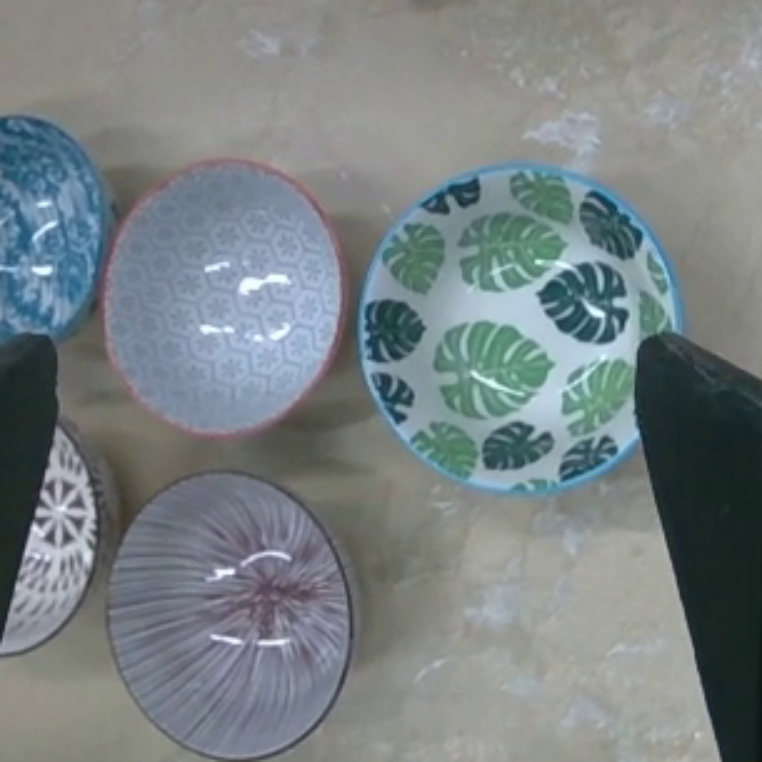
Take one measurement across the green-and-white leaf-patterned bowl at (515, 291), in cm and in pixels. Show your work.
Real size ≈ 12.2 cm
Edge pixels: (457, 477), (571, 173)
Size in pixels = sqrt((571 - 457)^2 + (477 - 173)^2) = 325 px
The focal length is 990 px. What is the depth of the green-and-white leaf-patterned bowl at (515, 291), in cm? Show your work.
Depth = focal length * real size / size in pixels = 990 * 12.2 / 325 = 37.2 cm
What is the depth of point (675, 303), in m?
0.345
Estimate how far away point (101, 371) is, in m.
0.495
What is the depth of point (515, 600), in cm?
40.7
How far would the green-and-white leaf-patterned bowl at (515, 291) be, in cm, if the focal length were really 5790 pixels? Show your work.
Depth = focal length * real size / size in pixels = 5790 * 12.2 / 325 = 217.3 cm
